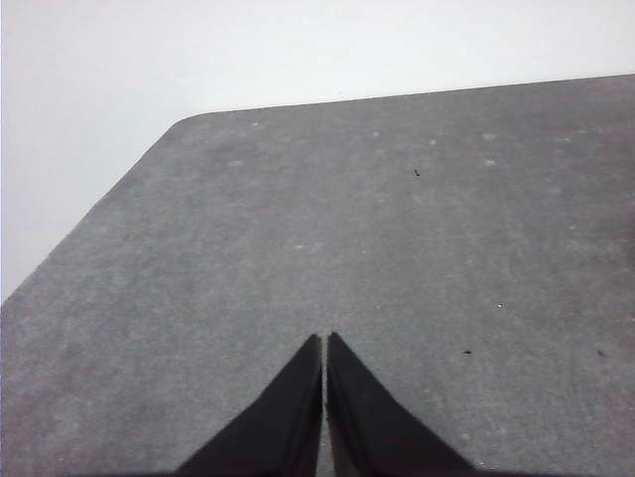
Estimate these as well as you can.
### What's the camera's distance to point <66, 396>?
26.8 centimeters

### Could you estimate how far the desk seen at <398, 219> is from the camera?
39.5 centimeters

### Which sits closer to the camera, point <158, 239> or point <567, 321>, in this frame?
Point <567, 321>

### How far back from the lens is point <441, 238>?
36.3 centimeters

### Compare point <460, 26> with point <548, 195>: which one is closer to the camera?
Point <548, 195>

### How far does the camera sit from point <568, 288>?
30.0 centimeters

